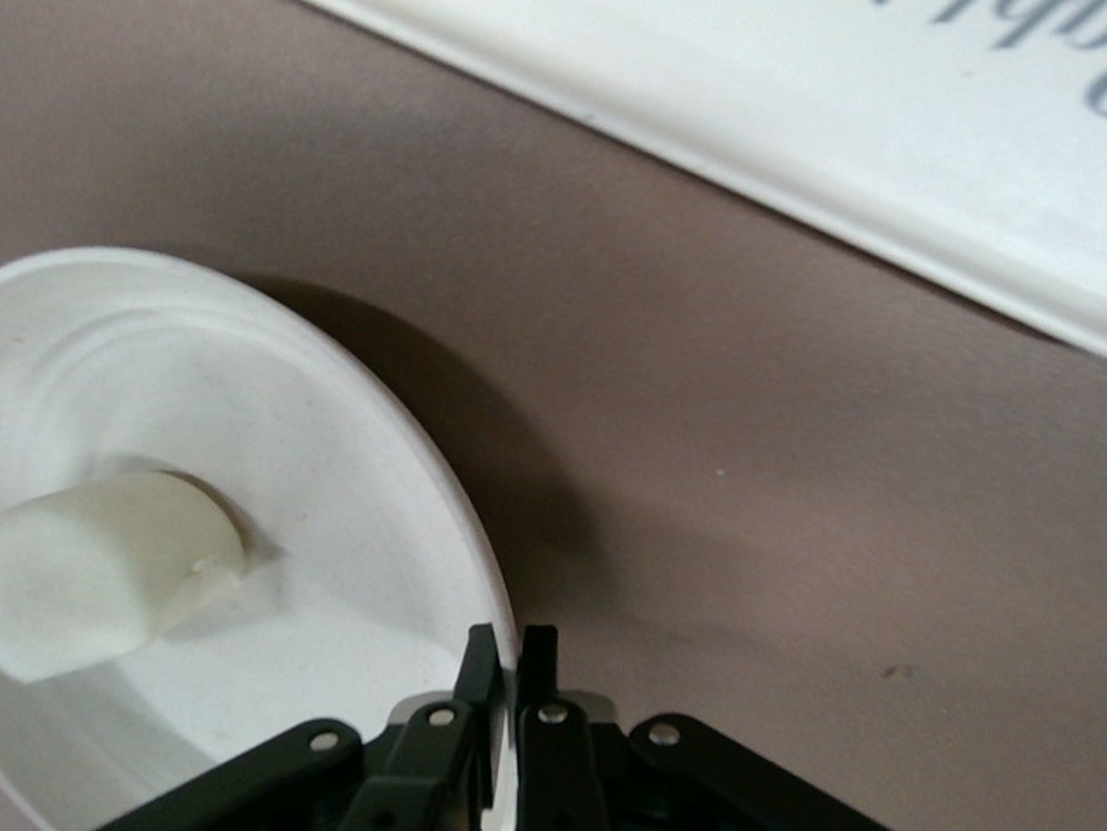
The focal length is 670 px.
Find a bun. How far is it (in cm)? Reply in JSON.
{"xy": [104, 573], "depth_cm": 14.7}
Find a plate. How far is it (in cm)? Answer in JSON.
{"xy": [345, 433], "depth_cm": 15.7}
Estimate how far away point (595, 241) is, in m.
0.145
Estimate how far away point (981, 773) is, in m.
0.160
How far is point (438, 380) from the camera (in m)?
0.164
